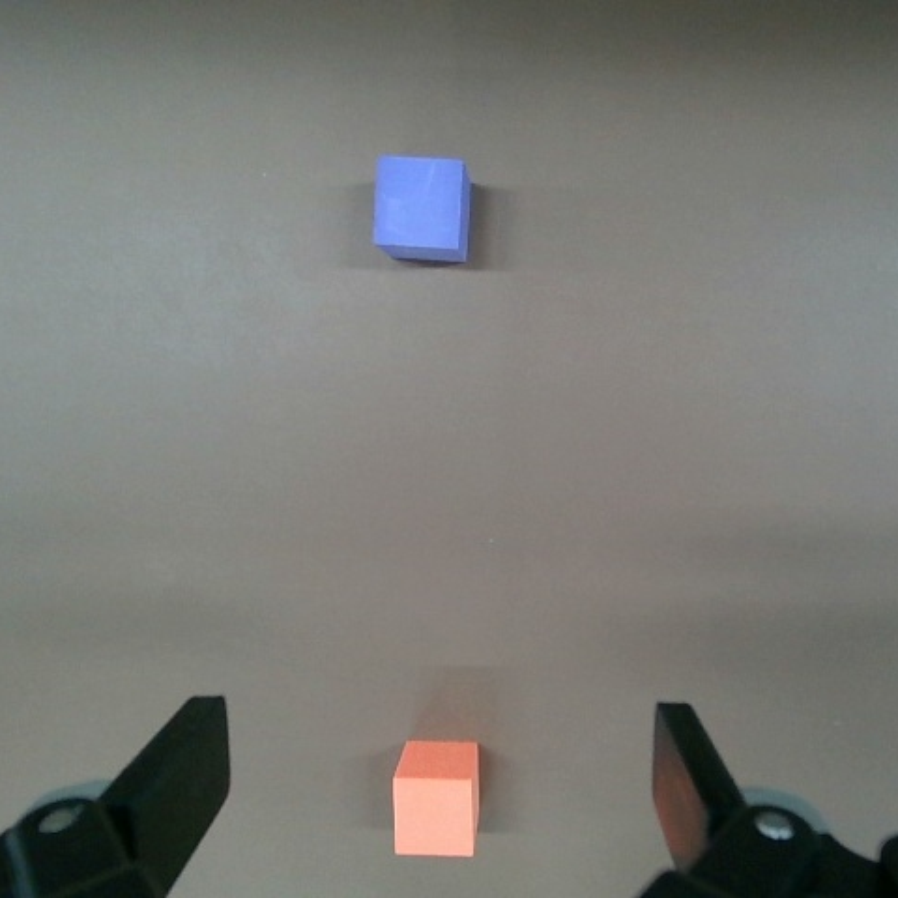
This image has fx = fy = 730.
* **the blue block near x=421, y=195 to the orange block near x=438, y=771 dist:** 42.9 centimetres
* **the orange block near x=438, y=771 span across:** 6.4 centimetres
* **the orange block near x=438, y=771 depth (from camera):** 56.2 centimetres
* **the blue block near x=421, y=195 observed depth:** 49.1 centimetres
